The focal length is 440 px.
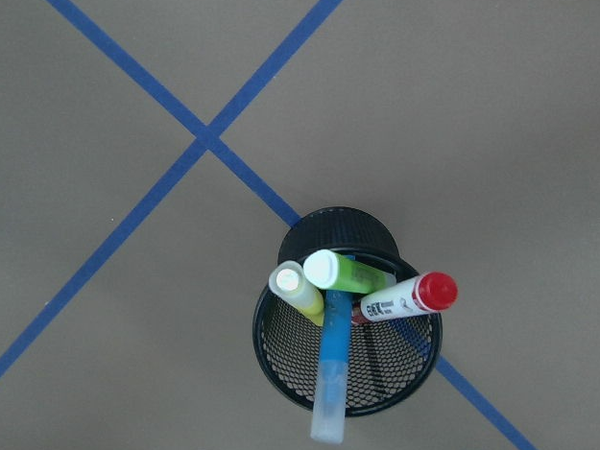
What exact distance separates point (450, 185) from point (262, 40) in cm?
14.8

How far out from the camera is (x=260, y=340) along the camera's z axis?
0.22m

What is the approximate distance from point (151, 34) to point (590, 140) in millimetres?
278

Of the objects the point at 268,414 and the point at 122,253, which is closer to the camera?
the point at 122,253

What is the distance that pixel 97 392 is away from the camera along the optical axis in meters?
0.34

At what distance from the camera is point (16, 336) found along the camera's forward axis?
329 millimetres

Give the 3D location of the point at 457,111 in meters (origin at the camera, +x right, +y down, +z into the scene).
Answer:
(0.097, -0.070, 0.272)

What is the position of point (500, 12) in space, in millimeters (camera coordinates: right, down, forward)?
(117, -124, 257)

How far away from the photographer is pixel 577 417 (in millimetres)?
322

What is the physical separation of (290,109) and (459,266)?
0.499 ft

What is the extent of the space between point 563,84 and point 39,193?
1.121ft

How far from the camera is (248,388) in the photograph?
13.00 inches

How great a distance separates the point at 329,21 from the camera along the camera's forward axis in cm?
26.3

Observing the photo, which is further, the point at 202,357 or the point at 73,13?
the point at 202,357

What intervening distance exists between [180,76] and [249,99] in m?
0.04

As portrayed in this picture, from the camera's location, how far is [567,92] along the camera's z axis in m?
0.27

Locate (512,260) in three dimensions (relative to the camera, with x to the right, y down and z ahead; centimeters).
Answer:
(14.1, 2.4, 29.4)

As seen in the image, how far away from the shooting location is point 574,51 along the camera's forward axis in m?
0.26

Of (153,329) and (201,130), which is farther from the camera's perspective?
(153,329)

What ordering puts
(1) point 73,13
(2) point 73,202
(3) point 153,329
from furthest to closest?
1. (3) point 153,329
2. (2) point 73,202
3. (1) point 73,13

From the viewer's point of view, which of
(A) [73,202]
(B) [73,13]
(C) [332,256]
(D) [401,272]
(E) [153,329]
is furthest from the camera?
(E) [153,329]

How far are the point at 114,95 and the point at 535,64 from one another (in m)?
0.26

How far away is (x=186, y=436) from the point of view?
34.4 centimetres
